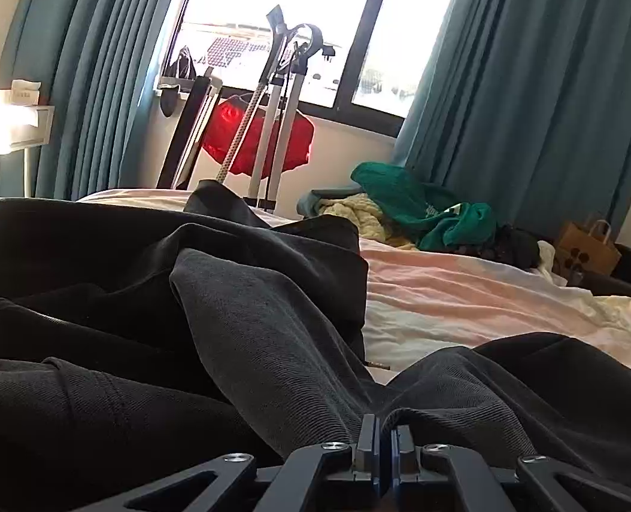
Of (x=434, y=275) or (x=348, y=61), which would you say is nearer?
(x=434, y=275)

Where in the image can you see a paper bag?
[588, 248]

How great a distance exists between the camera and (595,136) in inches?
74.99

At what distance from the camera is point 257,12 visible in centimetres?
191.3

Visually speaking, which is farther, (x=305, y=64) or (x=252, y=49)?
(x=252, y=49)

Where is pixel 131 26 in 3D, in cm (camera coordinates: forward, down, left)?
(160.4, -98.3, 80.4)

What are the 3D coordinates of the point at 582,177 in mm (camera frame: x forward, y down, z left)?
(1976, -449, -1333)

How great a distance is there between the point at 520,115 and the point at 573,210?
0.58m

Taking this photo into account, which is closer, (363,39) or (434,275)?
(434,275)

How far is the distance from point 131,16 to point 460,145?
5.082 feet

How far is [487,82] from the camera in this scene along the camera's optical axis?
1789 mm

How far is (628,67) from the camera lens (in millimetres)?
1799

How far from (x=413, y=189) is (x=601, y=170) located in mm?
1100

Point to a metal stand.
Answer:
[273, 131]

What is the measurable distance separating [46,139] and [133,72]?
0.45 metres

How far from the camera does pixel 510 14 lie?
1706mm

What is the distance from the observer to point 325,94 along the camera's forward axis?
6.568ft

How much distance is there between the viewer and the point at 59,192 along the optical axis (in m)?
1.76

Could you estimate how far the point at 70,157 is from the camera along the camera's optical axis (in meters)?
1.74

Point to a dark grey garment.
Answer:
(237, 317)
